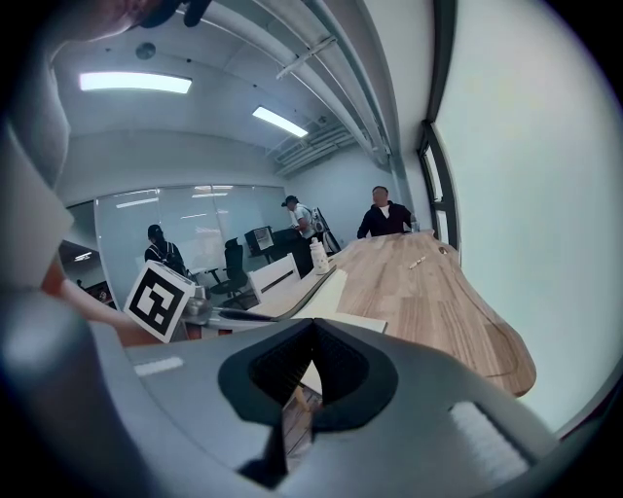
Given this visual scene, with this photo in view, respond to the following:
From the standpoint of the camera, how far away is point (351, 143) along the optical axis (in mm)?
3010

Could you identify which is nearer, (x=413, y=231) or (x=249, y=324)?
(x=249, y=324)

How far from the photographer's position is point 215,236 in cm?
257.1

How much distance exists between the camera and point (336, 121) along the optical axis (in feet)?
8.464

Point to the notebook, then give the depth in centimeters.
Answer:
(335, 291), 53.6 centimeters

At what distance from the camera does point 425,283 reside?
39.9cm

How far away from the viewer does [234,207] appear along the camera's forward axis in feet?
9.636

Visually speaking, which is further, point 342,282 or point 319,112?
point 319,112

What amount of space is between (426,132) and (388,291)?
1620mm

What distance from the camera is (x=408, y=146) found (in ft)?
5.011

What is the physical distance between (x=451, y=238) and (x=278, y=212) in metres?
3.832

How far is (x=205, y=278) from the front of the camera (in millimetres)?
2177

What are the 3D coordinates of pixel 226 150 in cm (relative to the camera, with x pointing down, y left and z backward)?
(-217.6, 197.2, -266.1)

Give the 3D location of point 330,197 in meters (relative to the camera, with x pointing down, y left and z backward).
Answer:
(-1.268, -0.426, -3.674)

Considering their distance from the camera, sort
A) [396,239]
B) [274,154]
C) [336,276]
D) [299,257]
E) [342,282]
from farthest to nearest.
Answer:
[274,154]
[299,257]
[396,239]
[336,276]
[342,282]

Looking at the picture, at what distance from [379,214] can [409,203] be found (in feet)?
4.866

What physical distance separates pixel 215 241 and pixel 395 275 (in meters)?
3.041

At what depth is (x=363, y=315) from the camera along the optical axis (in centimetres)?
35.5
